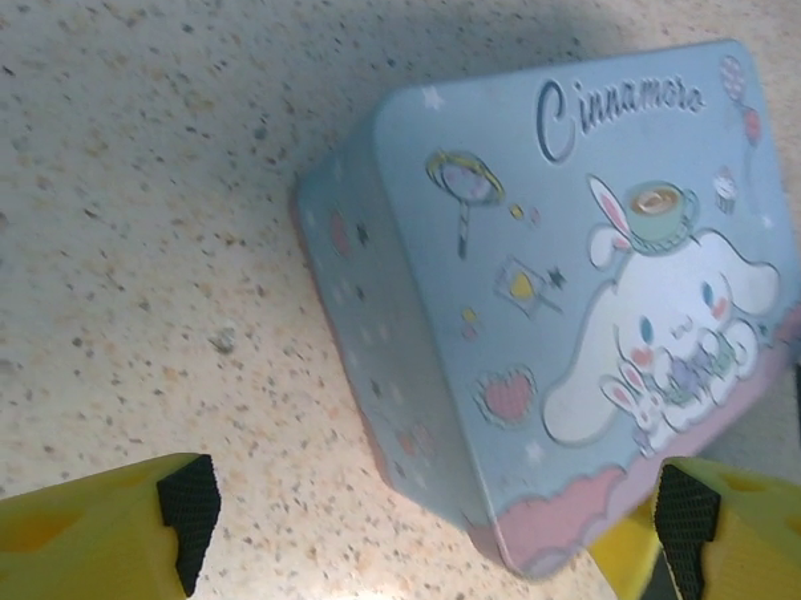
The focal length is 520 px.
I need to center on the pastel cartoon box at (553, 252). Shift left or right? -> Right
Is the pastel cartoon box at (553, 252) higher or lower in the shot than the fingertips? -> Higher
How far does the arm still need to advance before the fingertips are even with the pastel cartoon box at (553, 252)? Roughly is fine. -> 6 cm
